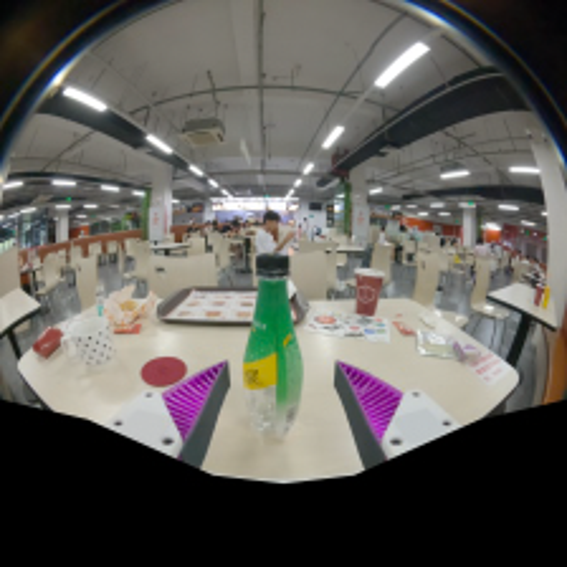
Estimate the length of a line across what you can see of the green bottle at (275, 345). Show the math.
True span ≈ 4.4 cm
Edges: (246, 345), (297, 345)
Span in pixels = 297 - 246 = 51 px
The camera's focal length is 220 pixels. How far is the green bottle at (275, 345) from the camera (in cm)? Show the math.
Depth = focal length * true span / span in pixels = 220 * 4.4 / 51 = 19.0 cm
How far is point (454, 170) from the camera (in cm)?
348.5
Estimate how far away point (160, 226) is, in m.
5.245
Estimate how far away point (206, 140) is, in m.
3.460
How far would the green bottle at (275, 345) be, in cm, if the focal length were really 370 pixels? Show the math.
Depth = focal length * true span / span in pixels = 370 * 4.4 / 51 = 31.9 cm
